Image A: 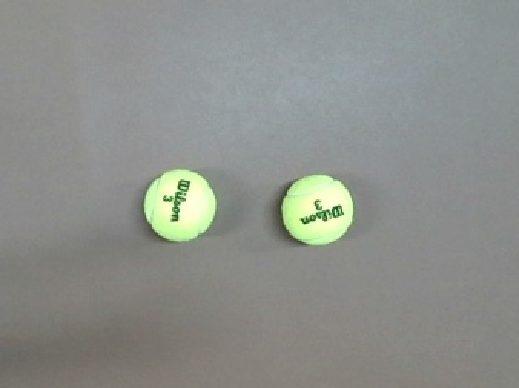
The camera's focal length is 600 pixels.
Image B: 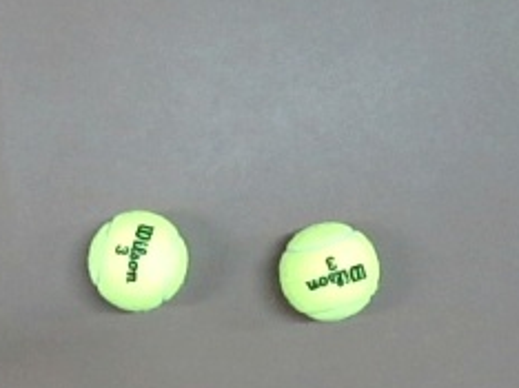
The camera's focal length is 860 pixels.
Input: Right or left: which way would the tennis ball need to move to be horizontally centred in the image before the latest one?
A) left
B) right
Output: B
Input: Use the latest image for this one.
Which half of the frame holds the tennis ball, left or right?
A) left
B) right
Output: A
